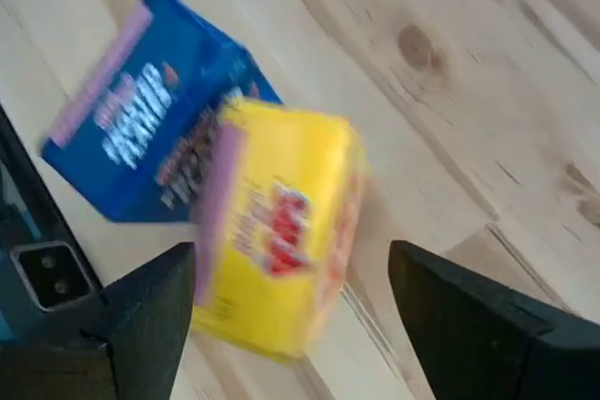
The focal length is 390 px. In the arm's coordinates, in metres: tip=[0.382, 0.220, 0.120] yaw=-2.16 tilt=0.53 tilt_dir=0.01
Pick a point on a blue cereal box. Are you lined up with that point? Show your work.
Blue cereal box: at (126, 148)
Where the gripper would land: (297, 256)
Gap right in the image: about -0.054 m
Gap up in the image: about 0.032 m
Image right, in the arm's axes = (cos(yaw), sin(yaw)) = (cos(-2.16), sin(-2.16)) = (-0.556, -0.831)
Image up, in the arm's axes = (-sin(yaw), cos(yaw)) = (0.831, -0.556)
Move = gap right * image right + gap up * image up = -0.054 * (-0.556, -0.831) + 0.032 * (0.831, -0.556) = (0.057, 0.027) m
Target = tip + move = (0.382, 0.220) + (0.057, 0.027) = (0.439, 0.247) m
Length of the move = sqrt(0.057^2 + 0.027^2) = 0.063 m
Lined up (within 0.02 m)? 0.063 >= 0.02, so no
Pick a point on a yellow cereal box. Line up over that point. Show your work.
Yellow cereal box: at (283, 189)
Where the gripper would land: (297, 256)
Gap right in the image: about -0.003 m
Gap up in the image: about 0.019 m
Image right, in the arm's axes = (cos(yaw), sin(yaw)) = (cos(-2.16), sin(-2.16)) = (-0.556, -0.831)
Image up, in the arm's axes = (-sin(yaw), cos(yaw)) = (0.831, -0.556)
Move = gap right * image right + gap up * image up = -0.003 * (-0.556, -0.831) + 0.019 * (0.831, -0.556) = (0.017, -0.008) m
Target = tip + move = (0.382, 0.220) + (0.017, -0.008) = (0.399, 0.212) m
Length of the move = sqrt(0.017^2 + (-0.008)^2) = 0.019 m
Already lined up (within 0.02 m)? 0.019 < 0.02, so yes
